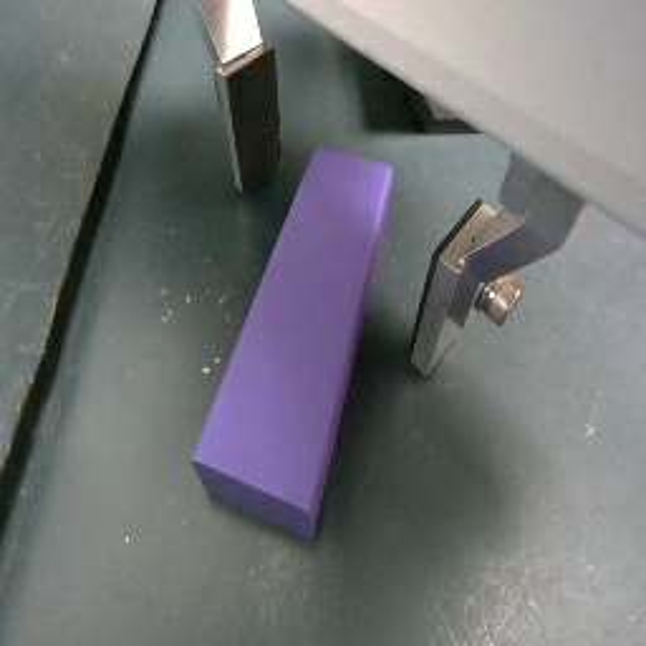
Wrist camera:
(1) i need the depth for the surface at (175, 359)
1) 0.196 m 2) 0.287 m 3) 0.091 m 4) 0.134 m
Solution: 4)
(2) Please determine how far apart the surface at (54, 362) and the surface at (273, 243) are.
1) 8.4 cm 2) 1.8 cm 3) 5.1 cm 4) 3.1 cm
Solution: 1)
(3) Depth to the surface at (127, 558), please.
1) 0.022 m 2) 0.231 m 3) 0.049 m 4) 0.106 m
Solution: 4)
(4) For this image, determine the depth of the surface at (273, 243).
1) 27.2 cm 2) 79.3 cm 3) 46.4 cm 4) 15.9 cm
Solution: 4)
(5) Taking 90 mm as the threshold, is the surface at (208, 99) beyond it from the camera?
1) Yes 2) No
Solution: 1)
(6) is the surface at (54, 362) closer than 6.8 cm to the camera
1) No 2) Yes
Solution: 1)
